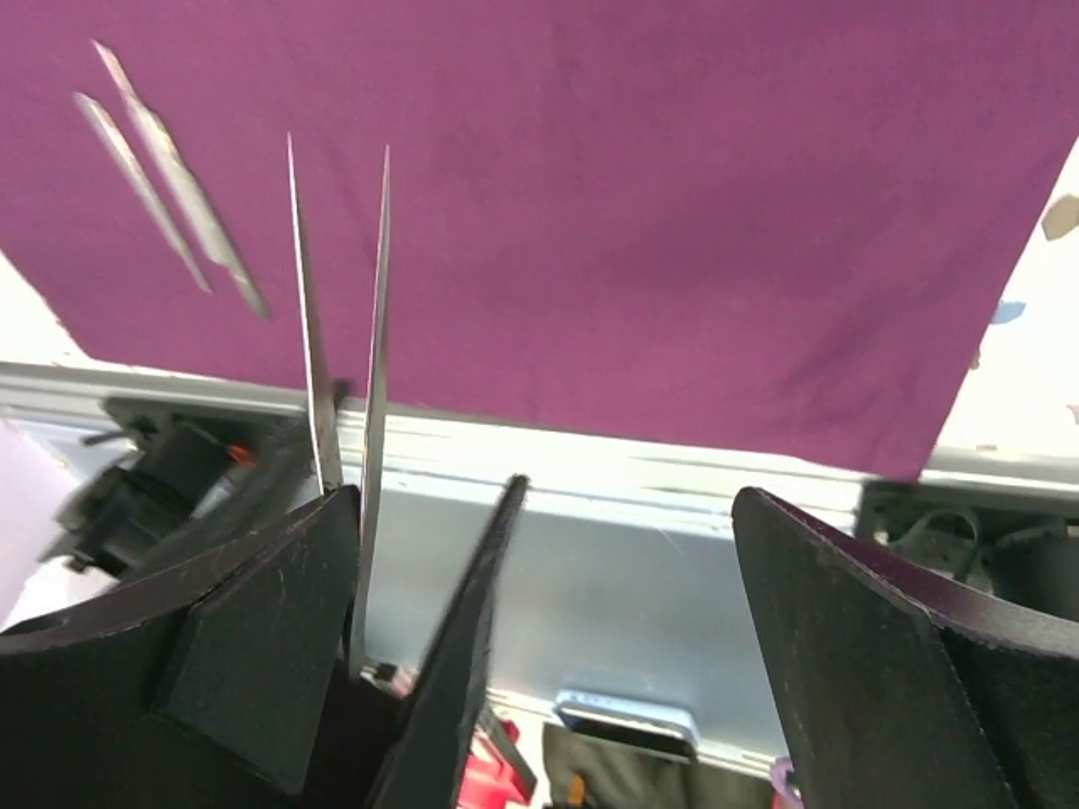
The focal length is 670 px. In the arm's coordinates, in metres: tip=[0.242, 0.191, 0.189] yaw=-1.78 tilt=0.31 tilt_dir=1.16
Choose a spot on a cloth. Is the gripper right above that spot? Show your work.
Cloth: at (710, 223)
Going straight down, the gripper lands at: (683, 150)
Gap right in the picture ~ 0.016 m
Gap up in the picture ~ -0.030 m
Picture right, in the arm's axes = (cos(yaw), sin(yaw)) = (cos(-1.78), sin(-1.78)) = (-0.208, -0.978)
Picture up, in the arm's axes = (-sin(yaw), cos(yaw)) = (0.978, -0.208)
Move = gap right * picture right + gap up * picture up = 0.016 * (-0.208, -0.978) + (-0.030) * (0.978, -0.208) = (-0.033, -0.009) m
Goal = tip + move = (0.242, 0.191) + (-0.033, -0.009) = (0.209, 0.182) m
Length of the move = sqrt((-0.033)**2 + (-0.009)**2) = 0.034 m
Lined up (within 0.02 m)? 0.034 >= 0.02, so no
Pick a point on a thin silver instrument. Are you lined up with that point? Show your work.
Thin silver instrument: at (91, 108)
Going straight down, the gripper lands at: (683, 150)
Gap right in the picture ~ -0.305 m
Gap up in the picture ~ -0.016 m (measured in the arm's xy plane; from this camera angle, the point appears above the landing spot)
Picture right, in the arm's axes = (cos(yaw), sin(yaw)) = (cos(-1.78), sin(-1.78)) = (-0.208, -0.978)
Picture up, in the arm's axes = (-sin(yaw), cos(yaw)) = (0.978, -0.208)
Move = gap right * picture right + gap up * picture up = -0.305 * (-0.208, -0.978) + (-0.016) * (0.978, -0.208) = (0.048, 0.302) m
Goal = tip + move = (0.242, 0.191) + (0.048, 0.302) = (0.290, 0.493) m
Length of the move = sqrt(0.048**2 + 0.302**2) = 0.306 m
Lined up (within 0.02 m)? 0.306 >= 0.02, so no
